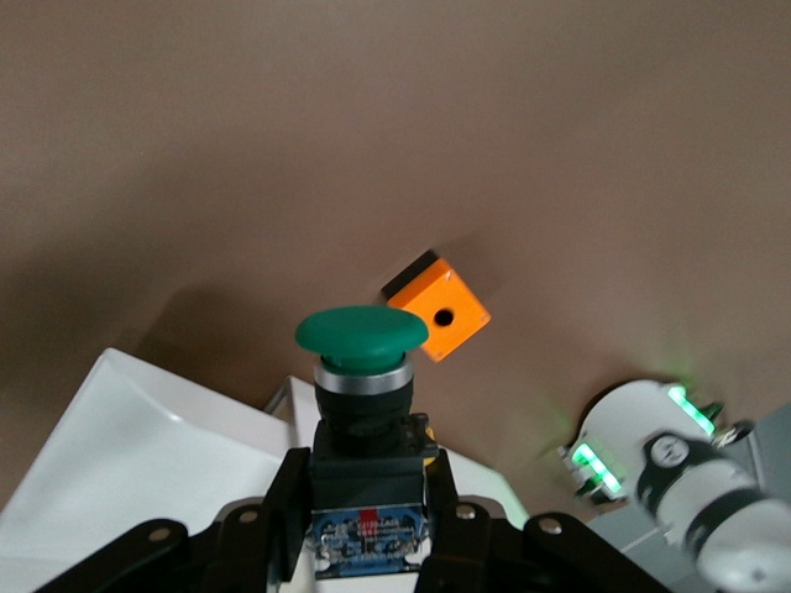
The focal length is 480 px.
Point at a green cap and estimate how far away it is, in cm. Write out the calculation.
Pixel: (361, 340)
Edges: (296, 339), (427, 339)
Span in pixels = 427 - 296 = 131 px
Real span: about 3.7 cm
Depth = focal length * real span / span in pixels = 480 * 3.7 / 131 = 13.6 cm
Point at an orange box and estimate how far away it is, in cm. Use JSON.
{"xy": [429, 289], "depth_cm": 45.8}
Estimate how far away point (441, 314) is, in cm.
48.7
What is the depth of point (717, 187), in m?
0.56
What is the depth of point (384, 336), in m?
0.13
